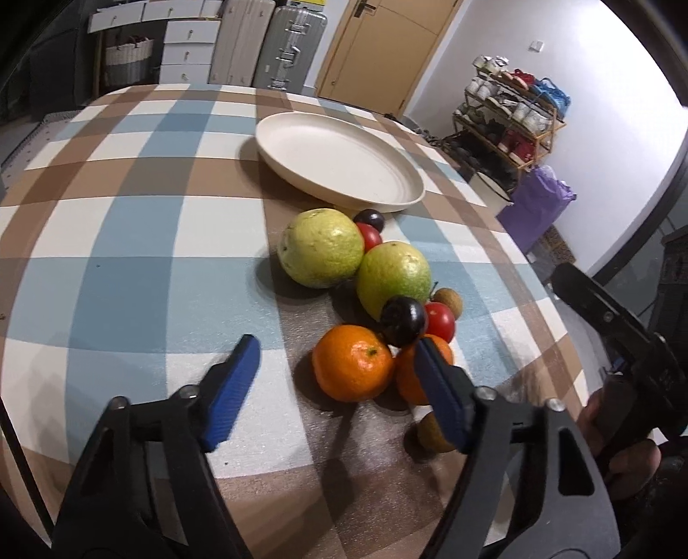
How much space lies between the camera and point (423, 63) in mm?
2408

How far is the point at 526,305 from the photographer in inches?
11.96

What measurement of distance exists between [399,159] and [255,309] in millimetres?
323

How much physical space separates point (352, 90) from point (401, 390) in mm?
3358

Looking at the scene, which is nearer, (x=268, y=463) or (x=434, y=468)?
(x=268, y=463)

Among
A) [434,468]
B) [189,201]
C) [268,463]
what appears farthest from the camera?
[189,201]

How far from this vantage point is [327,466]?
119 millimetres

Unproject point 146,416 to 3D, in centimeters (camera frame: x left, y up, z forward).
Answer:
(5.9, -4.5, 5.6)

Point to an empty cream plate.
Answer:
[386,202]

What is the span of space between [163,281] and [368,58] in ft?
10.87

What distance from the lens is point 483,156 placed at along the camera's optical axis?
1731mm

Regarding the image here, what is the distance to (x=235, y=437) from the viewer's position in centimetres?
11.3

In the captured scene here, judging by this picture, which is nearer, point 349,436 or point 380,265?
point 349,436

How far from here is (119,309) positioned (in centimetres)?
12.7

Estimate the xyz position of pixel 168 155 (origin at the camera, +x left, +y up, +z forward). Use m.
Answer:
(0.192, 0.131, 0.237)

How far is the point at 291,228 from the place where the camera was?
167 millimetres

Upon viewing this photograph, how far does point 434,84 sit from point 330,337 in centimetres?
351.5

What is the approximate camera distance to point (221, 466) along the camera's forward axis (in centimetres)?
9.9
